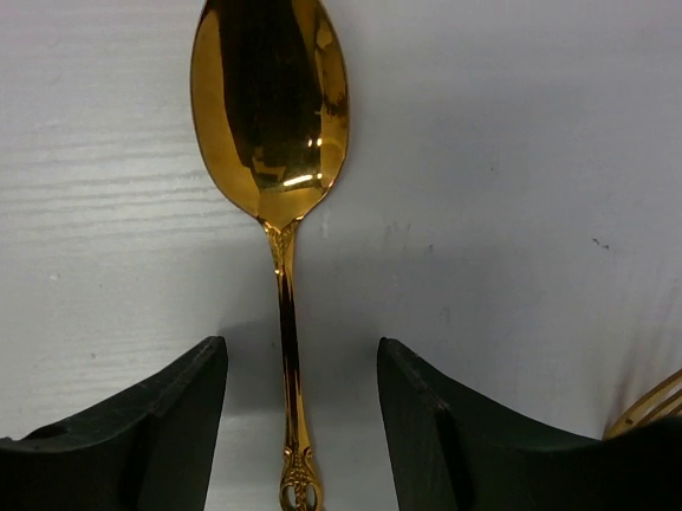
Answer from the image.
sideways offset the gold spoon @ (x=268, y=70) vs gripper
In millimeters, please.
9 millimeters to the left.
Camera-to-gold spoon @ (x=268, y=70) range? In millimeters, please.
124 millimeters.
